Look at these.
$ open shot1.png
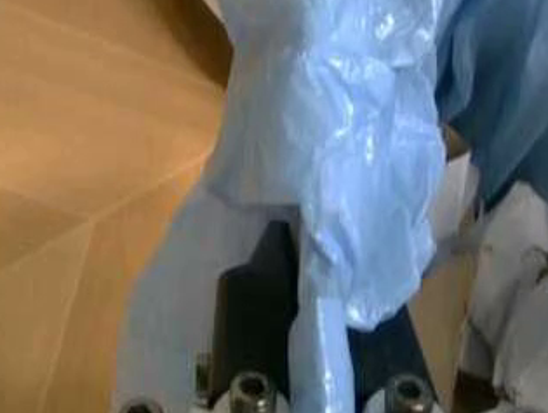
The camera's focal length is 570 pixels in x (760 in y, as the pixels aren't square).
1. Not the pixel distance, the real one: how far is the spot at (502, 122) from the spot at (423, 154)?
0.104 m
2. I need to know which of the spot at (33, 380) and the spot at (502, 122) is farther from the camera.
the spot at (33, 380)
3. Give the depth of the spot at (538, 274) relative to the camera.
0.211 m
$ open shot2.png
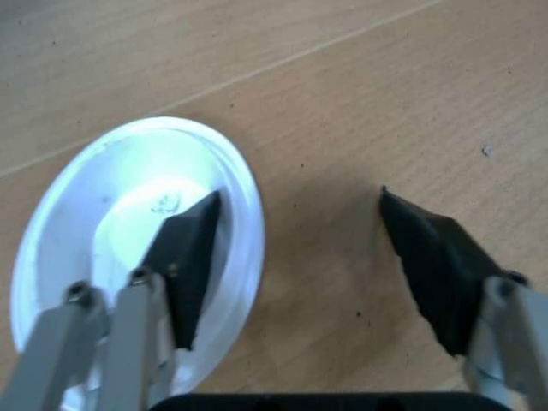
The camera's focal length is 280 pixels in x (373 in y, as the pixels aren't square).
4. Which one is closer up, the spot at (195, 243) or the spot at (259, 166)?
the spot at (195, 243)
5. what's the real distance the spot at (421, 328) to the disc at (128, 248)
0.147 m
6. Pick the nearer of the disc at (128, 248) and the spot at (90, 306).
the spot at (90, 306)
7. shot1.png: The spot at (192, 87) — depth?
0.534 m
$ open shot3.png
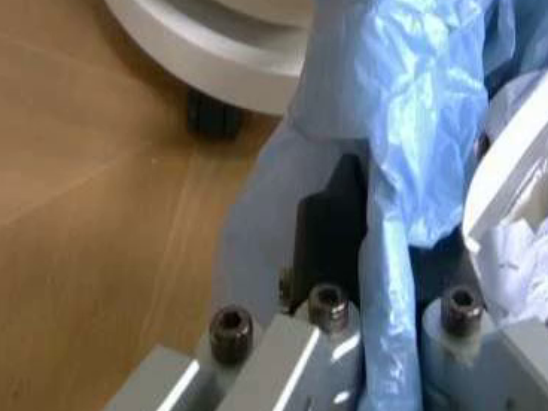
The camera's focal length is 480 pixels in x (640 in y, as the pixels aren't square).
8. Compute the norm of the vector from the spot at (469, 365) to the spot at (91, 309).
0.373 m
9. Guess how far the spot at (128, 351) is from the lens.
0.402 m
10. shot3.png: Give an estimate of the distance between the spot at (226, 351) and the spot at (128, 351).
0.334 m
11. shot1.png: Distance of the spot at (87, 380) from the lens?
0.408 m
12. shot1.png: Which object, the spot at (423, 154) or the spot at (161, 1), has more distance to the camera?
the spot at (161, 1)
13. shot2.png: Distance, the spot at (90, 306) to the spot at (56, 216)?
0.070 m
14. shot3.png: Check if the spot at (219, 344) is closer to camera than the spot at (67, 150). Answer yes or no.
yes
